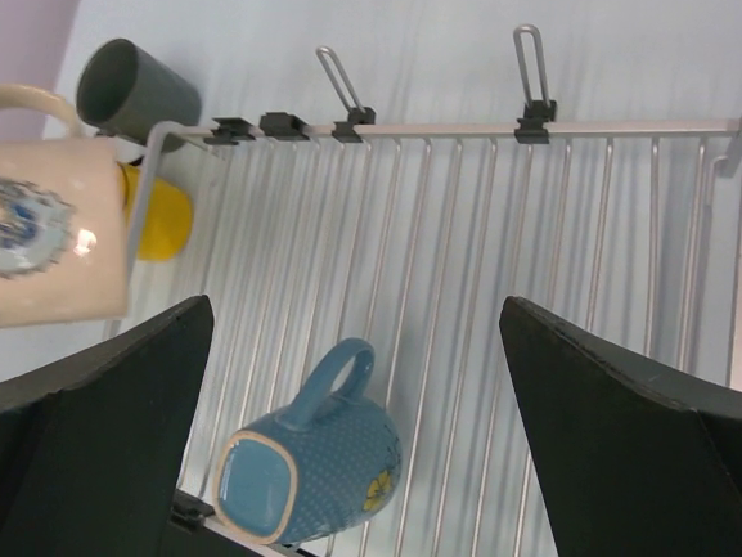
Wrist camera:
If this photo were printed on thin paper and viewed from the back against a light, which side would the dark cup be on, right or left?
Right.
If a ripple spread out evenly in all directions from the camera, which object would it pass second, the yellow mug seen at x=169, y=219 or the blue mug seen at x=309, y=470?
The yellow mug.
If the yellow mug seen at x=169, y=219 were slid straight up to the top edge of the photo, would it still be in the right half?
No.
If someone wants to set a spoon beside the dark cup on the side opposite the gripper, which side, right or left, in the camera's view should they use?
Left.
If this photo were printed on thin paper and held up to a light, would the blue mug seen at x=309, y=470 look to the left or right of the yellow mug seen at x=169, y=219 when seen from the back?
Left.
